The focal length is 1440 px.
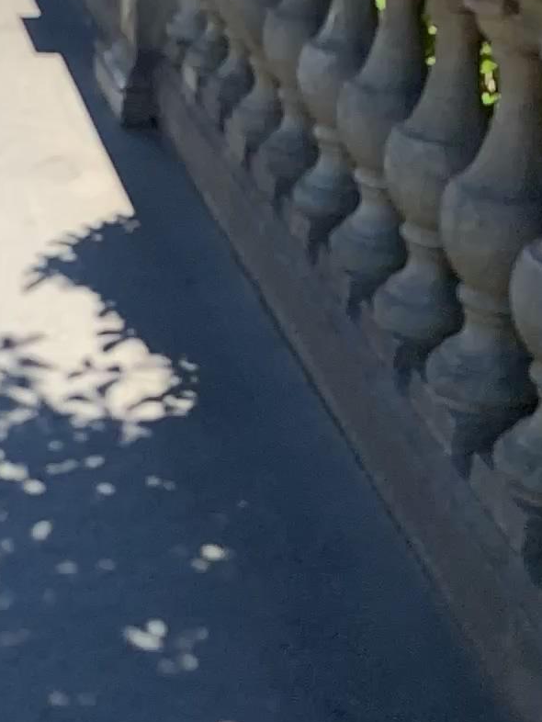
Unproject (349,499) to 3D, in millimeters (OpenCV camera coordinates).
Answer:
(131, 231, 2470)

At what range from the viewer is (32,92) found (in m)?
4.26

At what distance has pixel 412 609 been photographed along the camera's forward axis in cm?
222

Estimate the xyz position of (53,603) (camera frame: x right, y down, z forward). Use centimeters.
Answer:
(-33, 36, 218)

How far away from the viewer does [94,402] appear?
2.70 meters

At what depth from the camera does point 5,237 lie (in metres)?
3.34

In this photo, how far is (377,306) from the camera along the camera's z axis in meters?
2.57

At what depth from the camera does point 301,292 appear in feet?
9.31

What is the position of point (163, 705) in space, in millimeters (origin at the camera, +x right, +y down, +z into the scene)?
(-148, 469, 2000)

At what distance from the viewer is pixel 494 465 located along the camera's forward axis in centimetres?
212

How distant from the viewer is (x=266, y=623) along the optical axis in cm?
217

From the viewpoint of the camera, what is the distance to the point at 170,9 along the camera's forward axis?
3880 mm
